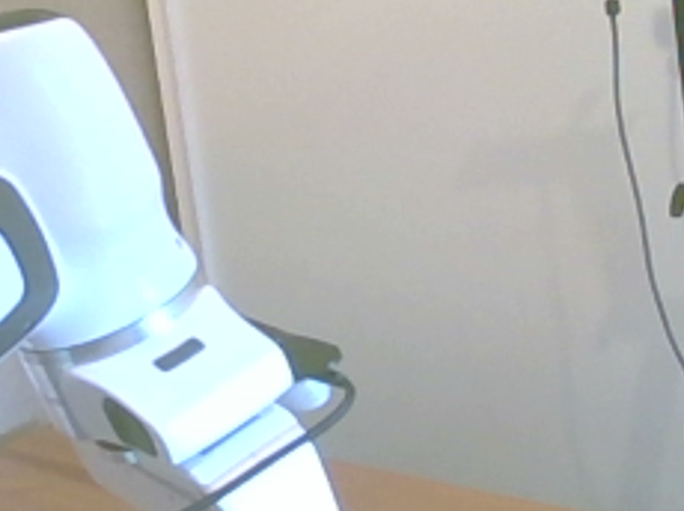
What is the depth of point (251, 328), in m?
0.48
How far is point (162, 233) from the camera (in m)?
0.48
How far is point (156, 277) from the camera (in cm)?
47.9
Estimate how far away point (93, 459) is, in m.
0.60
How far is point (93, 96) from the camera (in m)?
0.46
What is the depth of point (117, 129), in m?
0.46
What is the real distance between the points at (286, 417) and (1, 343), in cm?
11.6
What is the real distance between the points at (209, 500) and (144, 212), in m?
0.12
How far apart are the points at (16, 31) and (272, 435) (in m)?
0.18
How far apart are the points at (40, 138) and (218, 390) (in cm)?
11.8
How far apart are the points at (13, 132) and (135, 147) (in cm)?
5.2
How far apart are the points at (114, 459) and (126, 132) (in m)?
0.18
